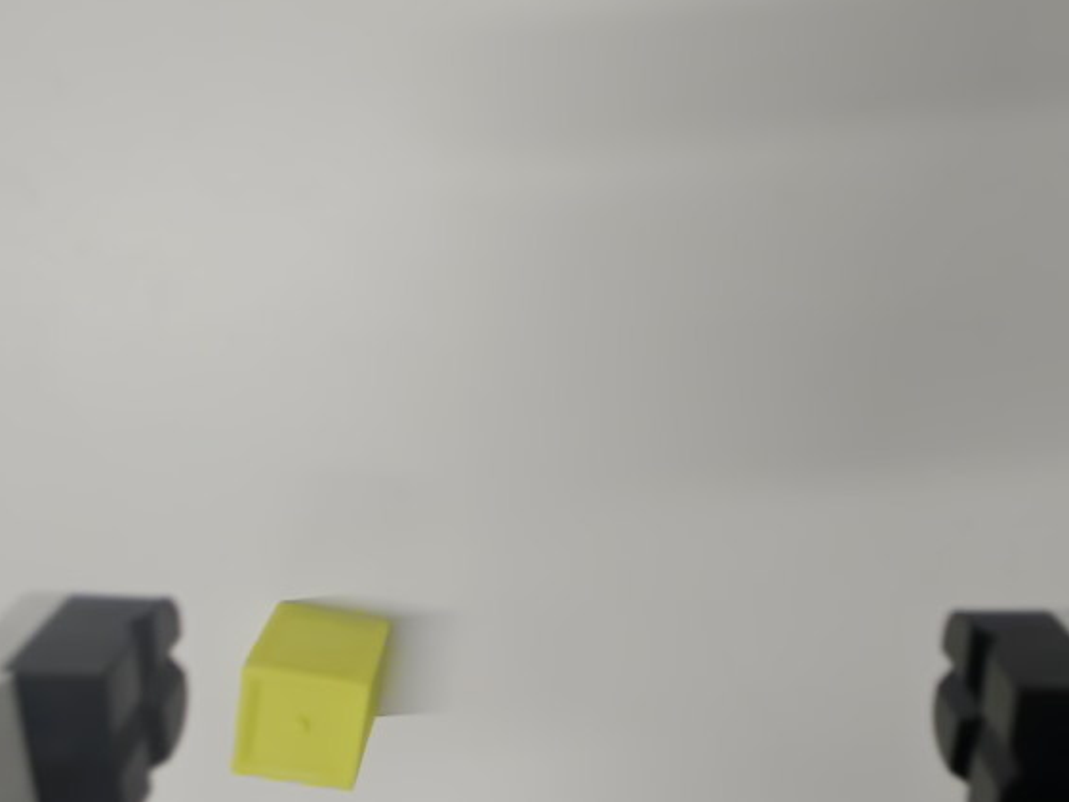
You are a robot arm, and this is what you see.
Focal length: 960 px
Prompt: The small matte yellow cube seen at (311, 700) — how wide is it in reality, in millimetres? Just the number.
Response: 58

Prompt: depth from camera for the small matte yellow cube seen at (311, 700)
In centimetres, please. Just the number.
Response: 41.1

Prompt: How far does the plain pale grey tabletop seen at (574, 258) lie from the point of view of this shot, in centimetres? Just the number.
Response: 42.0

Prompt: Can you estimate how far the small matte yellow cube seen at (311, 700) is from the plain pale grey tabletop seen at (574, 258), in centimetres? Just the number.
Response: 21.9

